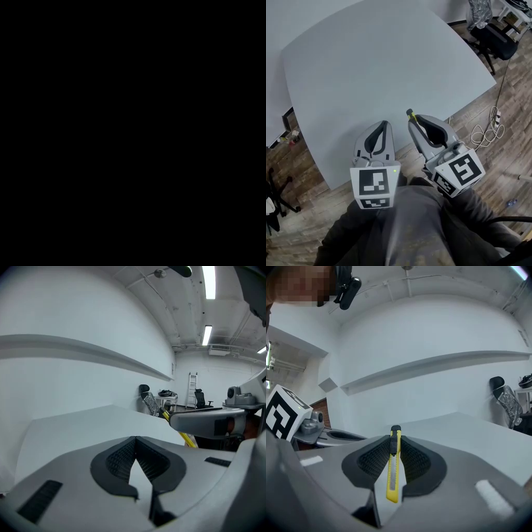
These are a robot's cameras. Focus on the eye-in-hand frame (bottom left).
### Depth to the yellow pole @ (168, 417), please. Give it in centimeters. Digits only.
12.3

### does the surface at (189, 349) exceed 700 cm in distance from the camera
No.

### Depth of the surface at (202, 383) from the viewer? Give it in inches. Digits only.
120.3

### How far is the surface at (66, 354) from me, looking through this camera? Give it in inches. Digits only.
23.3

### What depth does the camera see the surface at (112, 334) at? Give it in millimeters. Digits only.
806

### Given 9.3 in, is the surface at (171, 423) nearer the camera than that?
Yes.

